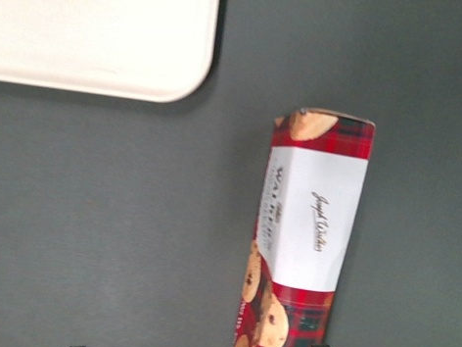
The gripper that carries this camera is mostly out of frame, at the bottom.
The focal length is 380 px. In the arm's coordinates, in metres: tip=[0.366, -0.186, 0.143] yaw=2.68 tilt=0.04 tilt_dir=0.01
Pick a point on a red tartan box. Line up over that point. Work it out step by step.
Red tartan box: pixel (304, 269)
Where the gripper would land: (213, 259)
Gap right in the image ≈ 0.055 m
Gap up in the image ≈ 0.019 m, after correcting for the viewing angle (in raw pixels, the point is below the landing spot)
Image right, in the arm's axes = (cos(yaw), sin(yaw)) = (cos(2.68), sin(2.68)) = (-0.895, 0.445)
Image up, in the arm's axes = (-sin(yaw), cos(yaw)) = (-0.445, -0.895)
Move = gap right * image right + gap up * image up = 0.055 * (-0.895, 0.445) + 0.019 * (-0.445, -0.895) = (-0.058, 0.007) m
New position = tip + move = (0.366, -0.186) + (-0.058, 0.007) = (0.308, -0.179) m
Length of the move = sqrt((-0.058)^2 + 0.007^2) = 0.058 m
Already lined up (within 0.02 m)? 0.058 >= 0.02, so no
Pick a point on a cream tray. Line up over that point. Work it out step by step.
Cream tray: pixel (56, 27)
Where the gripper would land: (213, 259)
Gap right in the image ≈ -0.104 m
Gap up in the image ≈ 0.168 m
Image right, in the arm's axes = (cos(yaw), sin(yaw)) = (cos(2.68), sin(2.68)) = (-0.895, 0.445)
Image up, in the arm's axes = (-sin(yaw), cos(yaw)) = (-0.445, -0.895)
Move = gap right * image right + gap up * image up = -0.104 * (-0.895, 0.445) + 0.168 * (-0.445, -0.895) = (0.018, -0.197) m
New position = tip + move = (0.366, -0.186) + (0.018, -0.197) = (0.384, -0.383) m
Length of the move = sqrt(0.018^2 + (-0.197)^2) = 0.198 m
Already lined up (within 0.02 m)? 0.198 >= 0.02, so no
